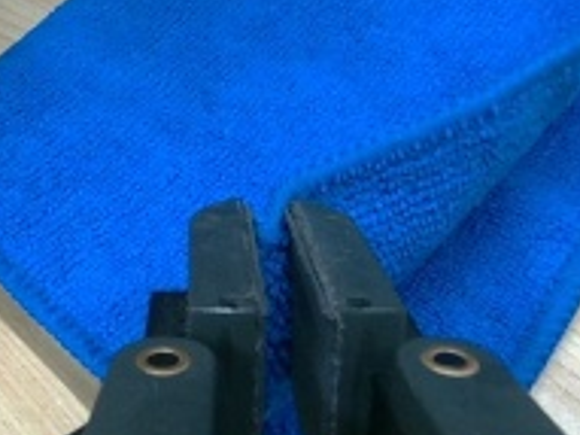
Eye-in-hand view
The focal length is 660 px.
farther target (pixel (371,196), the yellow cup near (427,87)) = No yellow cup in view
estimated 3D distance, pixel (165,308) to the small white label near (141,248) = Not found
nearer of pixel (447,126) and pixel (31,196) = Pixel (447,126)
the cloth near (356,47) depth = 0.17 metres
viewer distance to pixel (186,190) = 0.15 metres
